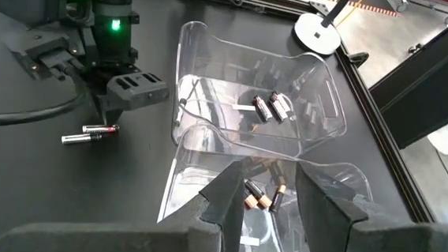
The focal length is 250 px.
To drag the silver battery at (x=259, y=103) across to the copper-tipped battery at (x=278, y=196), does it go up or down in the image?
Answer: down
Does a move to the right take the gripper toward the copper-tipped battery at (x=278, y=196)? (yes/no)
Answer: yes
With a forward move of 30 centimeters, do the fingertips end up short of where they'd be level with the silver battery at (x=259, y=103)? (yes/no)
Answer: yes
